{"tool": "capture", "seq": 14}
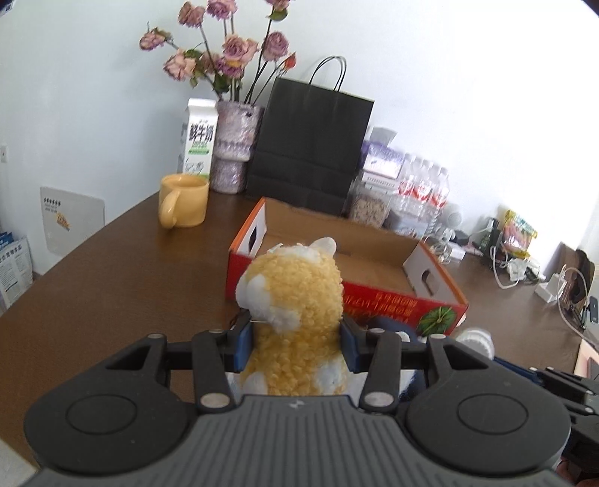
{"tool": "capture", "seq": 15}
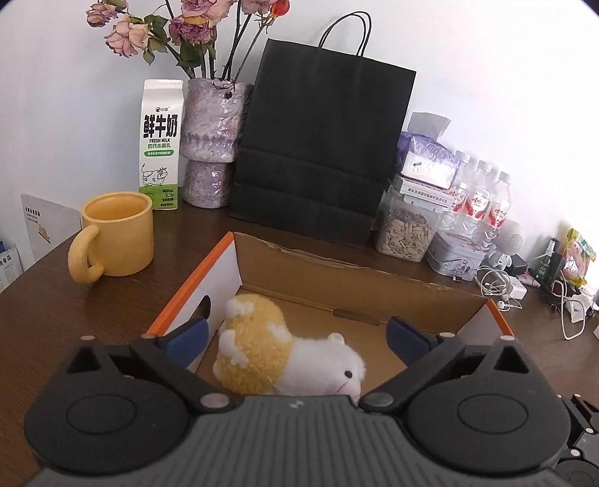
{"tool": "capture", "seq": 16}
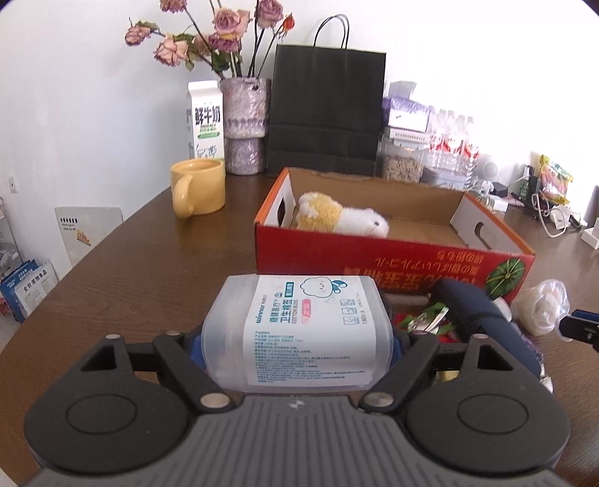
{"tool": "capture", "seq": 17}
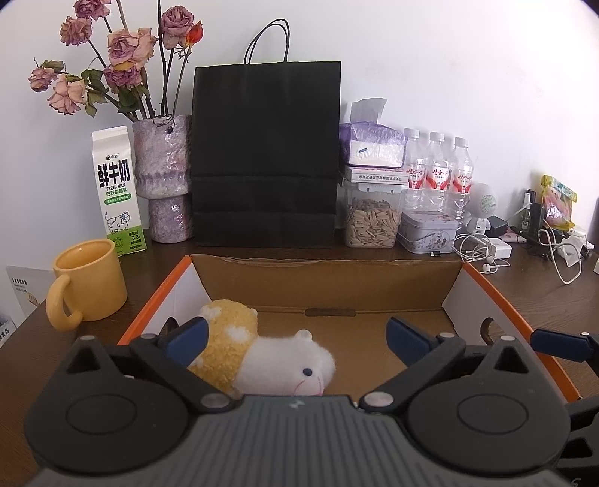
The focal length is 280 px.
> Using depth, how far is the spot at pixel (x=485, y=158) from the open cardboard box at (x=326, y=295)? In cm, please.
I get 55.4 cm.
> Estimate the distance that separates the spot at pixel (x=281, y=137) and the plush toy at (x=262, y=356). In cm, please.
Close to 35.4 cm.
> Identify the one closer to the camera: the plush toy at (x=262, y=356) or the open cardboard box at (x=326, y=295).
The closer one is the plush toy.
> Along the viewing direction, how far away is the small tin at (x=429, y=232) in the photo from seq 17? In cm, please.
The camera is 47.3 cm from the small tin at (x=429, y=232) in the photo from seq 17.
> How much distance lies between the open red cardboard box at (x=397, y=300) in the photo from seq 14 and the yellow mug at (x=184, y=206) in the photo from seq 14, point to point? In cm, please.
About 38.4 cm.
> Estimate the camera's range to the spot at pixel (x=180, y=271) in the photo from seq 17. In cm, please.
The depth is 27.1 cm.
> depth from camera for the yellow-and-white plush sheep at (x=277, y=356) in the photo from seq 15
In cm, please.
19.6 cm from the camera.
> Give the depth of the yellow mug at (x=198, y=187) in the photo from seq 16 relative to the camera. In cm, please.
42.3 cm from the camera.
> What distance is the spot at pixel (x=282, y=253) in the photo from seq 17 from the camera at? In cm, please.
Maybe 48.5 cm.
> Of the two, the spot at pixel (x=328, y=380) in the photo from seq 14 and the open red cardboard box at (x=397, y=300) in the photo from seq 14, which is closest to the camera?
The spot at pixel (x=328, y=380) in the photo from seq 14 sits closer.
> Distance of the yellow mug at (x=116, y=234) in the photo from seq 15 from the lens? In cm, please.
Somewhere near 26.5 cm.
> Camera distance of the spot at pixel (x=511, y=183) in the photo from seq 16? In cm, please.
Maybe 67.9 cm.
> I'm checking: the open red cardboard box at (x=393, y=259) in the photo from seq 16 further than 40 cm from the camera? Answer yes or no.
No.
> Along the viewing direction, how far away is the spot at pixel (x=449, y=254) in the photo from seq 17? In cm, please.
The depth is 48.6 cm.
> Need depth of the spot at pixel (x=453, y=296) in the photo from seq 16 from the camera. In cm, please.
Looks like 22.5 cm.
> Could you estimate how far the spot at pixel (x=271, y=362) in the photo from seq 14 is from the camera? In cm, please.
12.2 cm from the camera.
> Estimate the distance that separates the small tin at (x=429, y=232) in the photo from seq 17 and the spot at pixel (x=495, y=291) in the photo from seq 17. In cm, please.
~25.5 cm
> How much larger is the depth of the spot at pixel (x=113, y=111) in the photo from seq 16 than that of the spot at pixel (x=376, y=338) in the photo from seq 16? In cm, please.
That's about 57.4 cm.
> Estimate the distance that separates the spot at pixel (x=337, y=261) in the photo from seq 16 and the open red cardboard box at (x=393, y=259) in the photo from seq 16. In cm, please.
About 5.6 cm apart.
